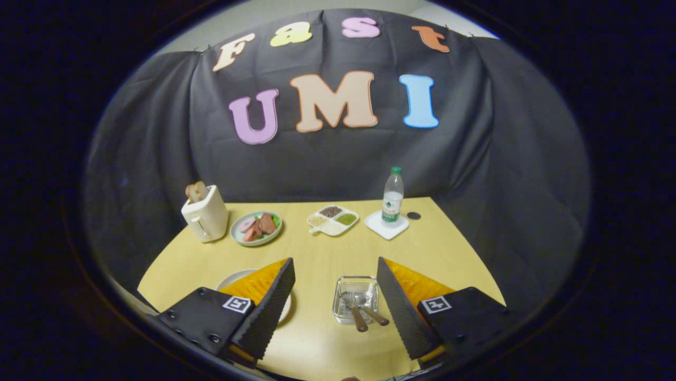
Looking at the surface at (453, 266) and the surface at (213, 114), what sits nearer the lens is the surface at (453, 266).
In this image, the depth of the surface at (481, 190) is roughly 65.4 cm.
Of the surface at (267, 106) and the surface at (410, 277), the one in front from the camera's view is the surface at (410, 277).
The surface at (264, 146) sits 76.6 cm from the camera.
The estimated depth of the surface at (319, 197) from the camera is 88.8 cm.
